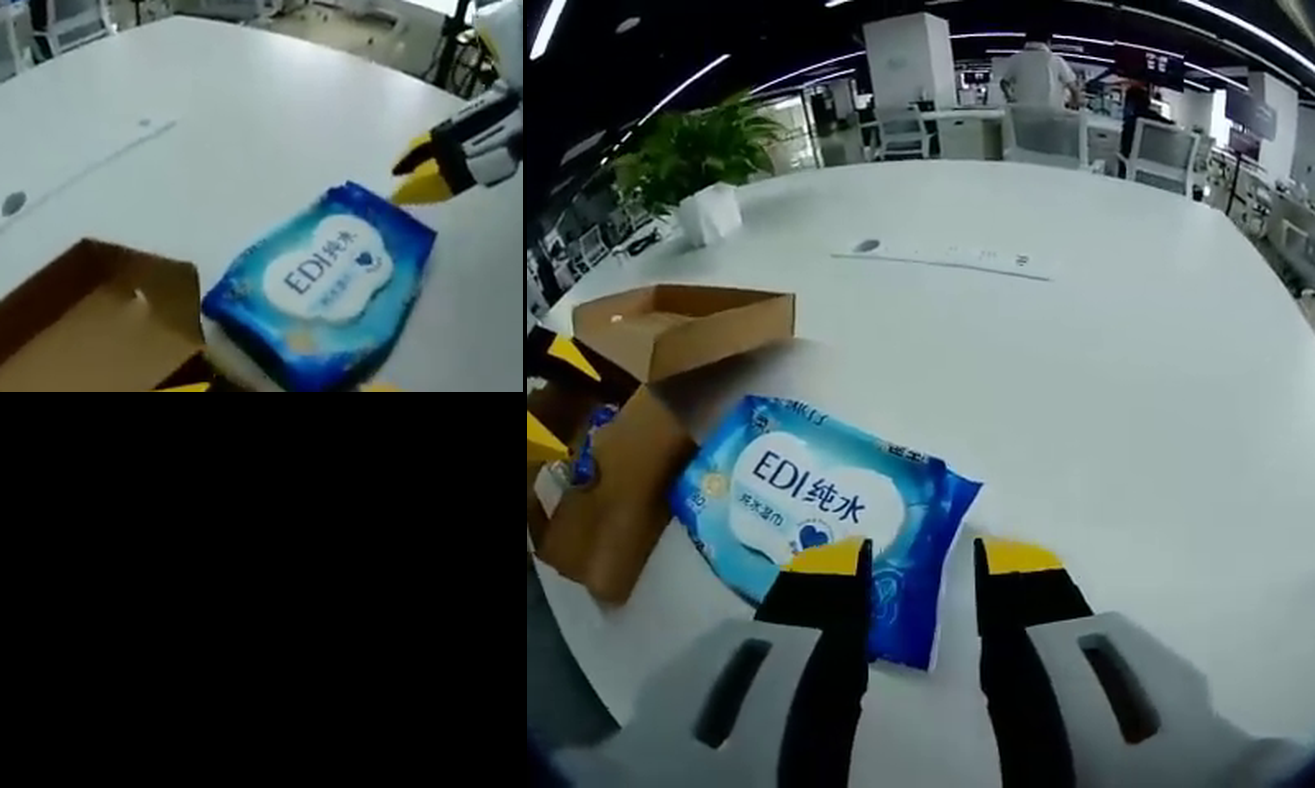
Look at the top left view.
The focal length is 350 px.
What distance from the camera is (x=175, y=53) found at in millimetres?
711

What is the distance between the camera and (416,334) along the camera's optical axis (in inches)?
9.65

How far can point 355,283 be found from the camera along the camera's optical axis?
0.790 feet

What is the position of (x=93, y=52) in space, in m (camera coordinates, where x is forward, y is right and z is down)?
(0.781, -0.436, -0.379)

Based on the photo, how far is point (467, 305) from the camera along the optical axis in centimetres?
26.3

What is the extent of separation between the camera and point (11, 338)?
0.206 m

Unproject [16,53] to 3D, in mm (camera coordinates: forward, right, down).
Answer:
(1406, -1298, -781)

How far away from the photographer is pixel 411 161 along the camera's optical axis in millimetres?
270

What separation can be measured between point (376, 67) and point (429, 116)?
0.216 meters

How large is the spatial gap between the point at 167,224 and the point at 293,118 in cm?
24.8

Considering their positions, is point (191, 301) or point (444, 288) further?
point (444, 288)

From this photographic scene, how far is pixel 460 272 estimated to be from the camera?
0.953ft

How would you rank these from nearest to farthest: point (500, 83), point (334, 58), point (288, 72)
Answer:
point (500, 83) < point (288, 72) < point (334, 58)

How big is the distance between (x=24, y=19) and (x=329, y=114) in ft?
8.723

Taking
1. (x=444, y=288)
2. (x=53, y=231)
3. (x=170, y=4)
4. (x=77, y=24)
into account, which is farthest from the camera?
(x=170, y=4)

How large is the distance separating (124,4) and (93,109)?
13.779 ft

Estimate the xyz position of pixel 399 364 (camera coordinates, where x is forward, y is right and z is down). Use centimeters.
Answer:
(22.7, 10.3, 12.6)

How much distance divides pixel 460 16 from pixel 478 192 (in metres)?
0.623

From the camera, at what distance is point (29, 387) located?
17.6 cm

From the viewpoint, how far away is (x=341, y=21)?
384.1 centimetres

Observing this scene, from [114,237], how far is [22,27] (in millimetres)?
2627

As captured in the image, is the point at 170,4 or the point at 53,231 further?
the point at 170,4

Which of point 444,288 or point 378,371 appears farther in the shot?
point 444,288
